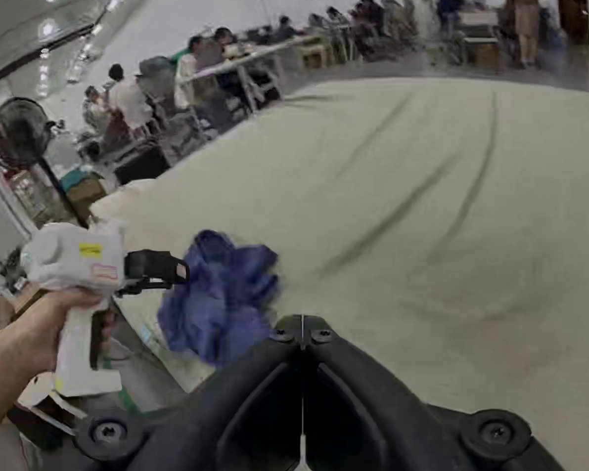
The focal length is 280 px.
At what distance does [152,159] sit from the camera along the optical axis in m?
1.854

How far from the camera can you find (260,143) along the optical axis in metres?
0.970

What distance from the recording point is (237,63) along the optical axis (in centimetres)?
158.8

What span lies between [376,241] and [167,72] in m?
3.125

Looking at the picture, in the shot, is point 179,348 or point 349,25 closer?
point 179,348

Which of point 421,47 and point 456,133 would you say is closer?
point 456,133

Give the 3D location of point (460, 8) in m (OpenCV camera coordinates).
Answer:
(2.240, -2.966, 2.462)

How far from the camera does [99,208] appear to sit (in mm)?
1039

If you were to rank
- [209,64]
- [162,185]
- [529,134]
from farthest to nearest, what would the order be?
[209,64] → [162,185] → [529,134]

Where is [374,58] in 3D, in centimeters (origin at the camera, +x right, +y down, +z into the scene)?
(141.7, -308.3, 414.1)

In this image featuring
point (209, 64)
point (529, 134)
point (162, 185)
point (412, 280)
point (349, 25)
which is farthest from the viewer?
point (349, 25)

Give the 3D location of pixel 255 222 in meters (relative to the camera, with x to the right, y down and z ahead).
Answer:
(-0.084, -0.028, 0.602)

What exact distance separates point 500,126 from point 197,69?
2.286 metres

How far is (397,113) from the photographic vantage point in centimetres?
84.2

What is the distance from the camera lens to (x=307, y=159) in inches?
29.71

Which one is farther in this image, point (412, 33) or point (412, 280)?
point (412, 33)

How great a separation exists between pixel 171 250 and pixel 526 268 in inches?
27.23

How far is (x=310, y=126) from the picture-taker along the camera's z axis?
94.8 cm

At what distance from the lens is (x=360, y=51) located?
13.871 ft

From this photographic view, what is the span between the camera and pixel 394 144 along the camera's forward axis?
27.07 inches

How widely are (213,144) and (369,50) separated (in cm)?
443.2

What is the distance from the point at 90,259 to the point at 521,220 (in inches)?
25.26

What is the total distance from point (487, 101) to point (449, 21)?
10.331 feet
